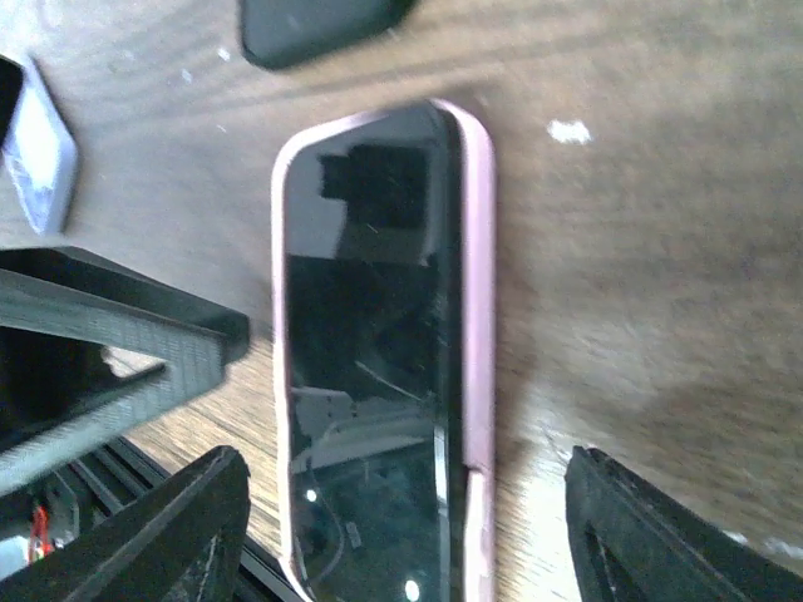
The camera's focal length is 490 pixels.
Prompt: What two moves in the plane perpendicular to the gripper's axis would put the TCP in line with the phone at x=383, y=226, in millimetres?
Response: Left 6 millimeters, up 35 millimeters

Prompt: Estimate the distance between the camera and the phone at x=383, y=226. Report lengths in millimetres.
Response: 126 millimeters

